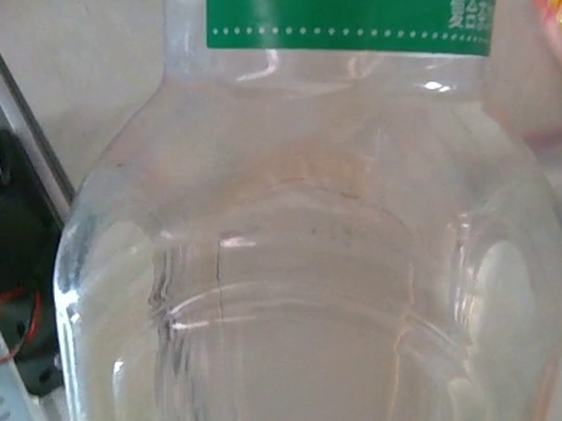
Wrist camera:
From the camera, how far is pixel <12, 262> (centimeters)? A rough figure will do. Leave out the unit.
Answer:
34
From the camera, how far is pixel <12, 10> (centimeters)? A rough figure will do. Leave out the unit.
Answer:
47
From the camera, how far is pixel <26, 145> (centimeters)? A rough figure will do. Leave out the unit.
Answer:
43
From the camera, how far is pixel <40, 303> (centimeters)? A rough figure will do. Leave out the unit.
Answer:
37
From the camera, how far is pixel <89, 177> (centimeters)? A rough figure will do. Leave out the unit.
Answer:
40
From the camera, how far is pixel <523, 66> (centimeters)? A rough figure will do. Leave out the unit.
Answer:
35
